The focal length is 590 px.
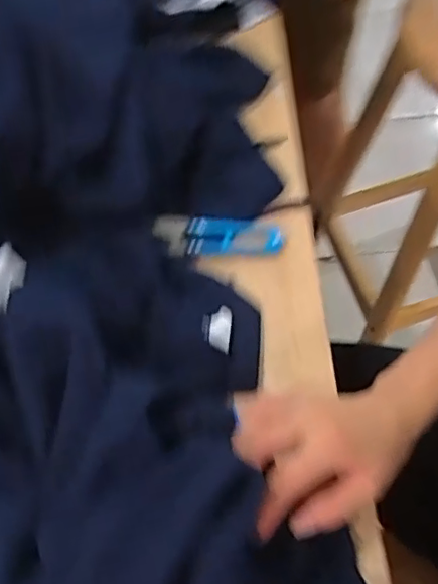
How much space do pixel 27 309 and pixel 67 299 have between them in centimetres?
2.7

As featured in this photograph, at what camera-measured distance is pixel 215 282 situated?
1.607 feet

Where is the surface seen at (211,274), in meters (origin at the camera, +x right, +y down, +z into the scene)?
(-0.006, -0.013, 0.499)

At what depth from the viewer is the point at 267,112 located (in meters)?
0.582

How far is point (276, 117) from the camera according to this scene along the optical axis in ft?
1.908

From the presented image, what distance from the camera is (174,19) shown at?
614mm

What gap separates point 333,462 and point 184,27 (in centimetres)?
45.0

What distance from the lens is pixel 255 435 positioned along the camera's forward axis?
0.367 meters

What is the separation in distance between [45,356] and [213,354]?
0.433ft

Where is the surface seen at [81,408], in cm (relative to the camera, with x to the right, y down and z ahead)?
(-8.3, 7.0, 35.0)

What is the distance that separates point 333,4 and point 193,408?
690mm

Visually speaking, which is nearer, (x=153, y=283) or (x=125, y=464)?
(x=125, y=464)

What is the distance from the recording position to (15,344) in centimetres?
36.3

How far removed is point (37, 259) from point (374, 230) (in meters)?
1.094

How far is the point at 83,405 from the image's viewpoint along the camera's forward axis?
35.1 cm

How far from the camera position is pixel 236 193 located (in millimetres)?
527

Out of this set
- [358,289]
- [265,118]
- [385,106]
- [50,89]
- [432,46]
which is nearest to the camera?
[50,89]

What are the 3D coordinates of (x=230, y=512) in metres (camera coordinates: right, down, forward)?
(0.006, 0.127, 0.329)

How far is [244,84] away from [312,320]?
0.248 m

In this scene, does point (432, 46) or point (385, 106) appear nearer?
point (432, 46)

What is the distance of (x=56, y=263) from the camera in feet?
1.311

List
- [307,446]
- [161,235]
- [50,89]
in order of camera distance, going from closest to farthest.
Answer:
[307,446] < [50,89] < [161,235]

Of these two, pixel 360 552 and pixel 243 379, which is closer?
pixel 360 552
